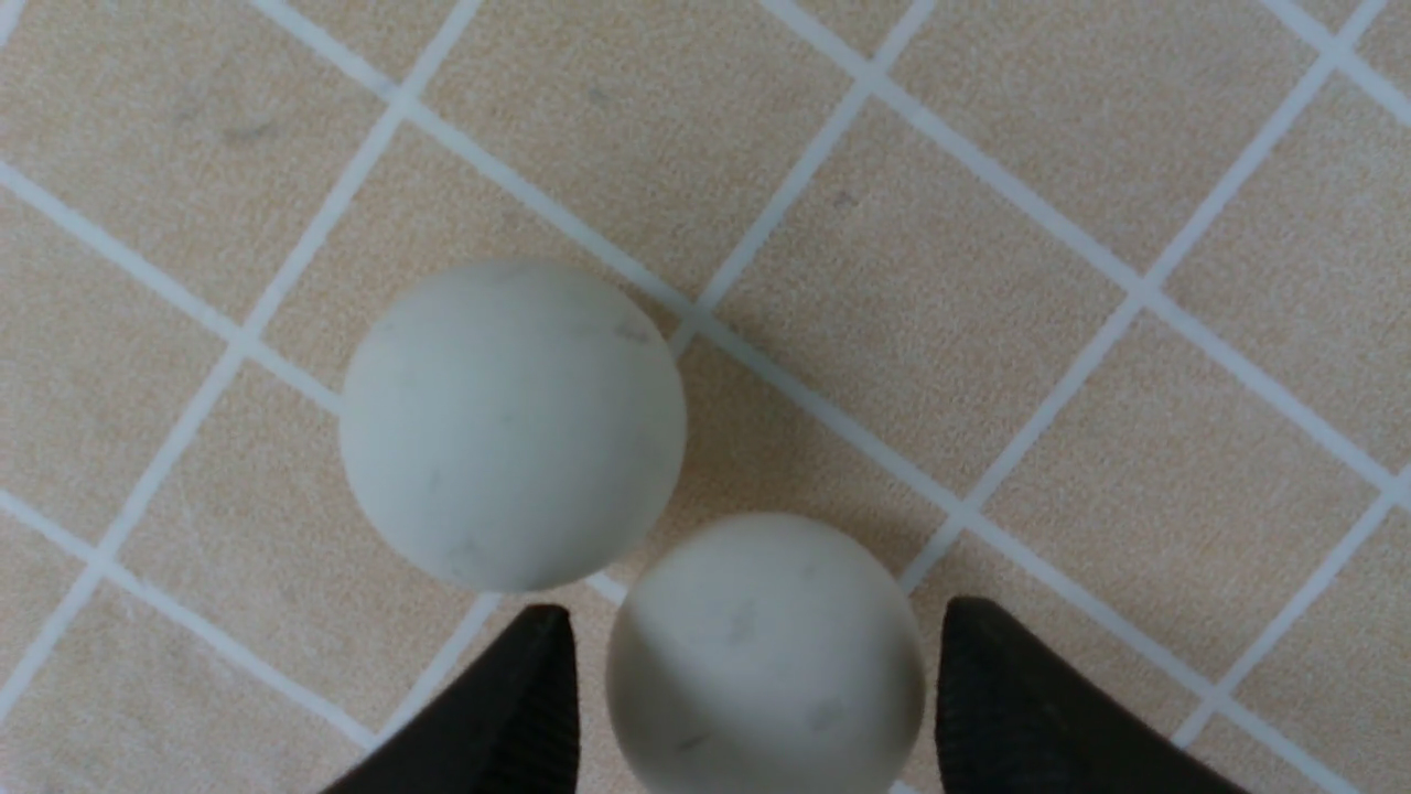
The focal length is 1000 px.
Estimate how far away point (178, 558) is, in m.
0.143
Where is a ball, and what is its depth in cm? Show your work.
Location: (512, 420)
Opposite edges: (340, 426), (686, 426)
Apparent size = 686 - 340 = 346 px
True size ≈ 3.8 cm
Distance from the camera = focal length · true size / apparent size = 1000 · 3.8 / 346 = 11.0 cm
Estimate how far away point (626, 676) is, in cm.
11.3
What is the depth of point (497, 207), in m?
0.135
